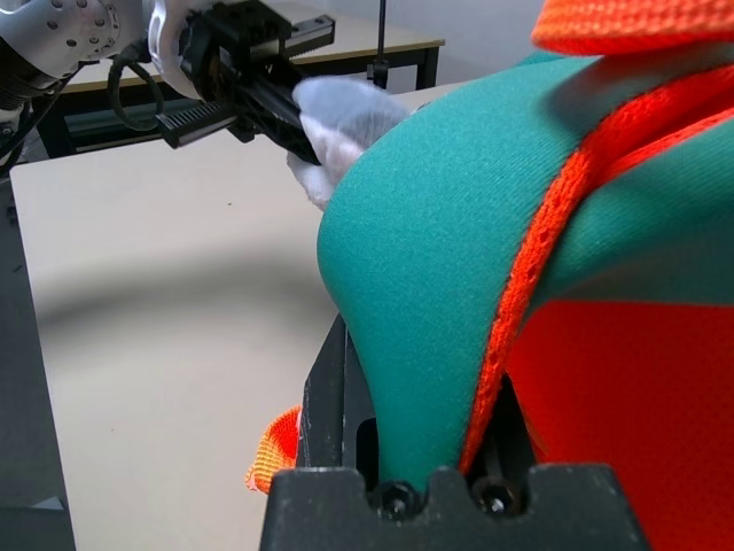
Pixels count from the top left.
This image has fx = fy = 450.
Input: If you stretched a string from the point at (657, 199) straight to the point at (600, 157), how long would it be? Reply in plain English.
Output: The estimated distance from the point at (600, 157) to the point at (657, 199) is 0.9 cm.
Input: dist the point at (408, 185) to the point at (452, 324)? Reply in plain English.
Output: From the point at (408, 185) to the point at (452, 324) it is 2.4 cm.
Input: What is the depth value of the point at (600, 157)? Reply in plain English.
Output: The point at (600, 157) has a depth from the camera of 6.3 cm.
